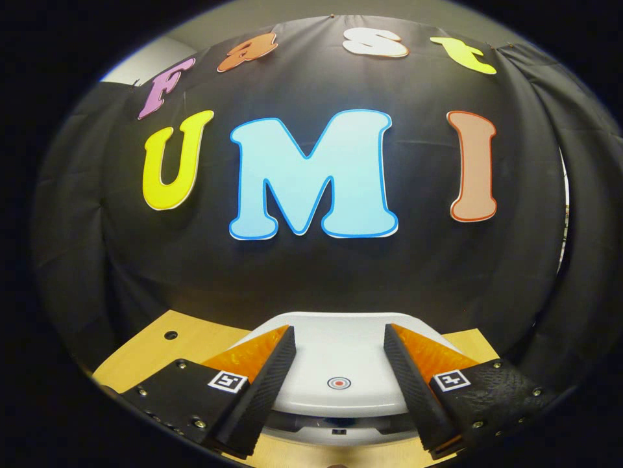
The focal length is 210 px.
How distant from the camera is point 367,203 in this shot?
0.361m

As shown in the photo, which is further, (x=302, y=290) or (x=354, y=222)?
(x=302, y=290)

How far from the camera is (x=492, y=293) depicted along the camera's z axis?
0.393 m

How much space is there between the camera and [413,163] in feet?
1.118

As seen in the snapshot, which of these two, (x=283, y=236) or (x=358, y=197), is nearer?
(x=358, y=197)

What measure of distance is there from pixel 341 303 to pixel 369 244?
174 millimetres

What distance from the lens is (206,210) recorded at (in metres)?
0.448

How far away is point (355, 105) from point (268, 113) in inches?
7.44

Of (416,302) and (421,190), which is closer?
(421,190)

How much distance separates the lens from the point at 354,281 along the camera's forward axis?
42.3 cm

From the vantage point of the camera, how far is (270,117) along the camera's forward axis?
14.84 inches

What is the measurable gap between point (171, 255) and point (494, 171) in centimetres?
89.0

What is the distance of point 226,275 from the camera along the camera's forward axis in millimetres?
483

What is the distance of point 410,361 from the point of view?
3.19 inches

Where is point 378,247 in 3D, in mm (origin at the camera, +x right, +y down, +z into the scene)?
(134, 32, 395)

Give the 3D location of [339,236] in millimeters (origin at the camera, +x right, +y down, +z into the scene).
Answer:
(51, 5, 383)

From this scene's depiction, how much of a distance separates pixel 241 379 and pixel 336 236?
13.20 inches

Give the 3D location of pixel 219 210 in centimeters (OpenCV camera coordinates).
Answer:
(-21.3, -6.2, 44.0)

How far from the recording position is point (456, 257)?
1.268ft

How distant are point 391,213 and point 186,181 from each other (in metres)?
0.483

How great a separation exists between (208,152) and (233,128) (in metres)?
0.088
